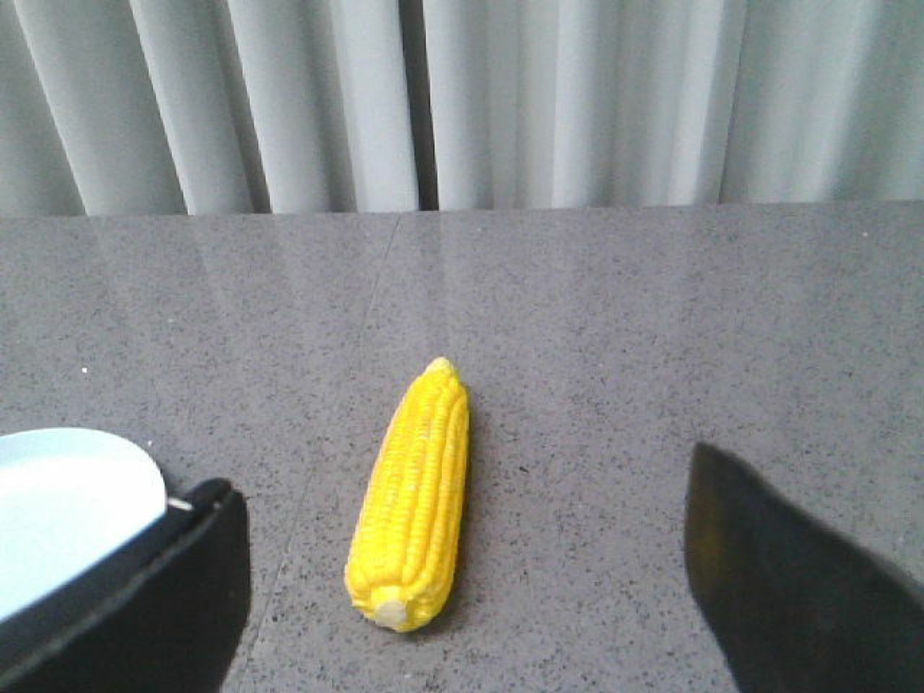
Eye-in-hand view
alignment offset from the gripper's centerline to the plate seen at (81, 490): 22 centimetres left / 16 centimetres down
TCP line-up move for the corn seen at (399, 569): 3 centimetres left / 13 centimetres down
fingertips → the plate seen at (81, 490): 37 centimetres
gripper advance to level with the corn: 15 centimetres
